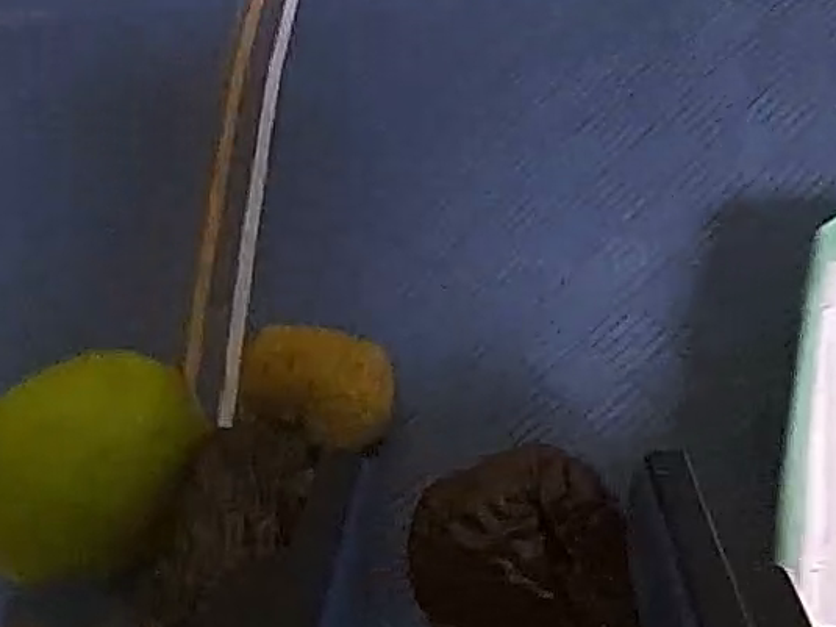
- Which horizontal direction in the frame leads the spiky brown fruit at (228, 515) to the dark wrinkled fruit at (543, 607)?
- Right
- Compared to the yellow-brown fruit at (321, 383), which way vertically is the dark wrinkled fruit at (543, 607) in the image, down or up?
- Down
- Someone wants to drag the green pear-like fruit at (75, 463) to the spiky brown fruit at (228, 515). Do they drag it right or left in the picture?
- Right
